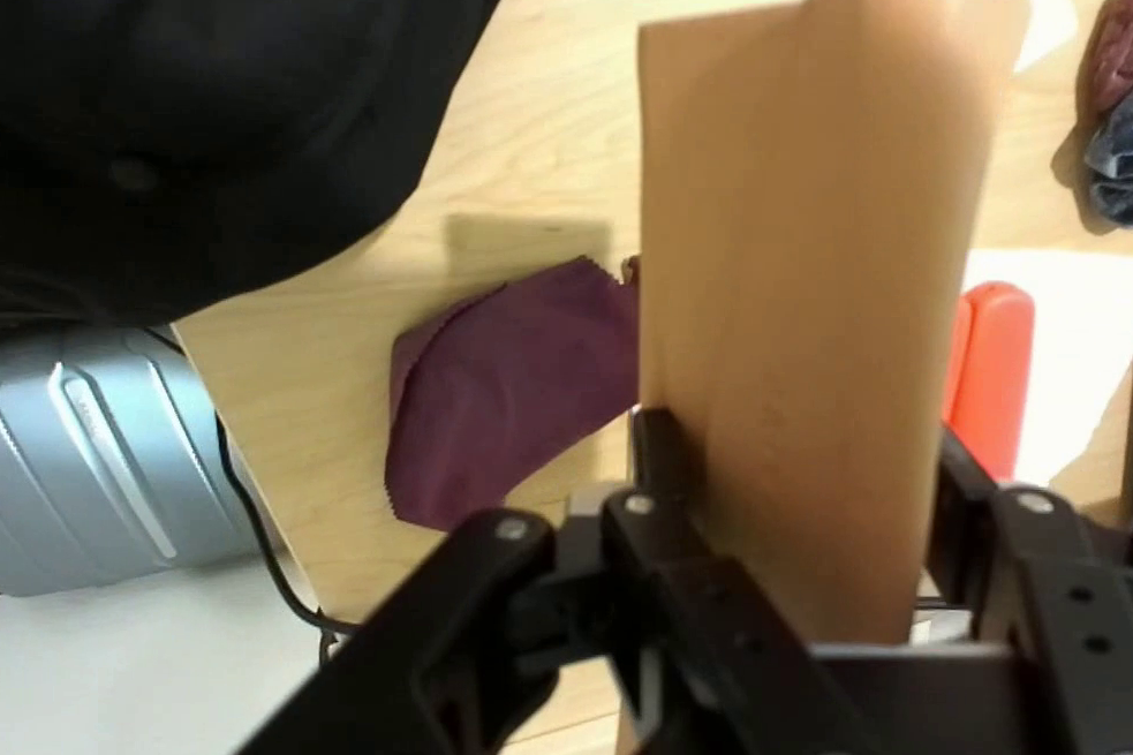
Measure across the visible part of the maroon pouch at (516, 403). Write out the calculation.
Actual span ≈ 7.8 cm
Edge pixels: (466, 301), (545, 463)
Span in pixels = √((545 - 466)² + (463 - 301)²) = 180 px
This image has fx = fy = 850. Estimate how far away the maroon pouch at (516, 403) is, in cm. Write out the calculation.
Depth = focal length · actual span / span in pixels = 850 · 7.8 / 180 = 36.8 cm
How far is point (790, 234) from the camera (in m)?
0.120
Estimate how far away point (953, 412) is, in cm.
43.5
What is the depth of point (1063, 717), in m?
0.078
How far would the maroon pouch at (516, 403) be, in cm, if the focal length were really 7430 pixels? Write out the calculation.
Depth = focal length · actual span / span in pixels = 7430 · 7.8 / 180 = 322.0 cm
